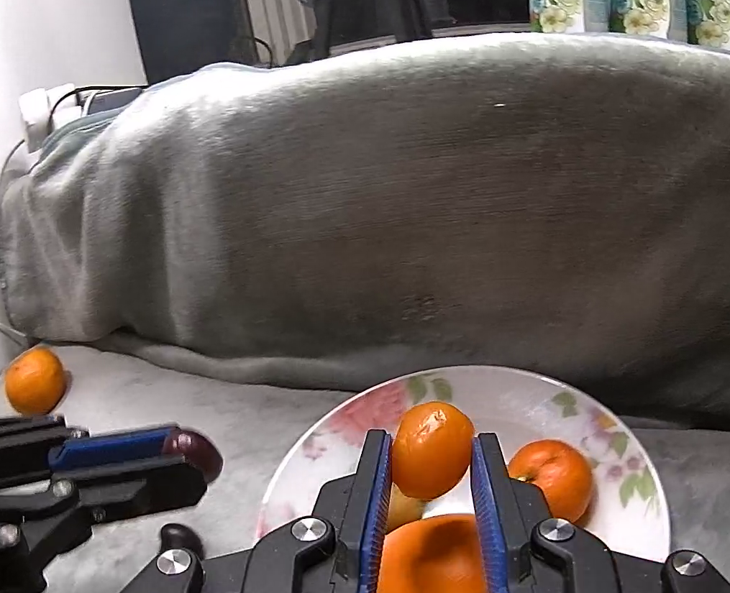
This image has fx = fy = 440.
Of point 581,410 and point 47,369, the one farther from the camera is point 47,369.
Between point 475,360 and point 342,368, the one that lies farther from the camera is point 342,368.
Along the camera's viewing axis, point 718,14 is 0.194 m out.
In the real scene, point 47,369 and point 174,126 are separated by 0.276 m, point to point.
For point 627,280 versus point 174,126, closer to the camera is point 627,280.
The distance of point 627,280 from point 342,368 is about 0.182 m.
